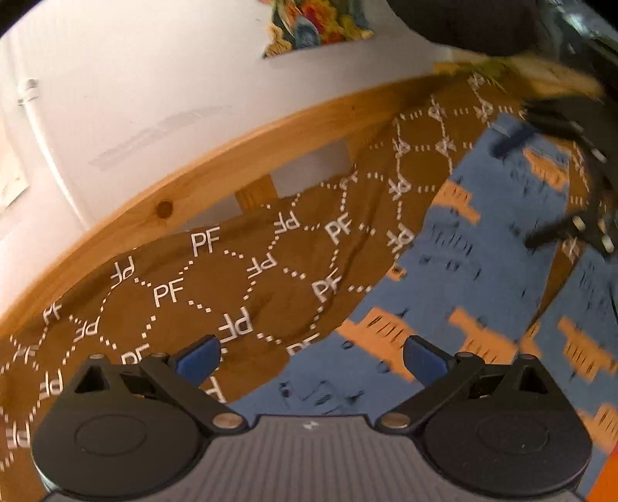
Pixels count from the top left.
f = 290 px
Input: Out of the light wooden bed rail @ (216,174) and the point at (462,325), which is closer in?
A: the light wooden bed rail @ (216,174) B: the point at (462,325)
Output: B: the point at (462,325)
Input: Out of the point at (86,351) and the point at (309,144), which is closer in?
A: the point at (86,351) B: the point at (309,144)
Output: A: the point at (86,351)
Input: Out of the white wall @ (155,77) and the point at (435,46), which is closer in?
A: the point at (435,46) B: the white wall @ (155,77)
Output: B: the white wall @ (155,77)
